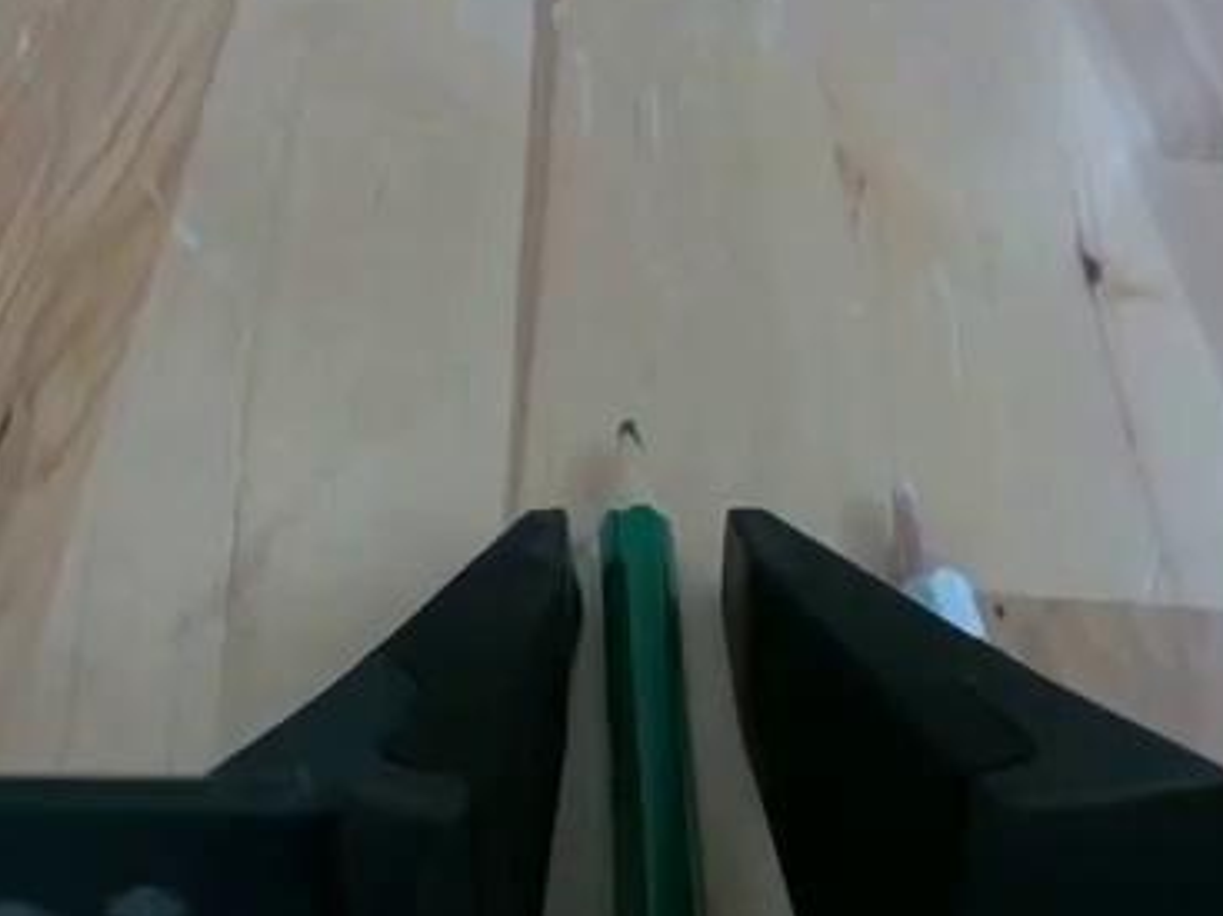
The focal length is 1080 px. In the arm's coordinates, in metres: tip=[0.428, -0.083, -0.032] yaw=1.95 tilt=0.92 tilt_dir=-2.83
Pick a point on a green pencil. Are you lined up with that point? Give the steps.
Green pencil: pixel (631, 664)
Where the gripper would land if lowered vertically: (633, 560)
Error right in the image ≈ -0.006 m
Error up in the image ≈ -0.021 m
Image right, in the arm's axes = (cos(yaw), sin(yaw)) = (cos(1.95), sin(1.95)) = (-0.370, 0.929)
Image up, in the arm's axes = (-sin(yaw), cos(yaw)) = (-0.929, -0.370)
Move = error right · image right + error up · image up = -0.006 · (-0.370, 0.929) + (-0.021) · (-0.929, -0.370) = (0.022, 0.002) m
New position = tip + move = (0.428, -0.083) + (0.022, 0.002) = (0.450, -0.081) m
Length of the move = √(0.022² + 0.002²) = 0.022 m
Lined up (within 0.02 m)? 0.022 ≥ 0.02, so no
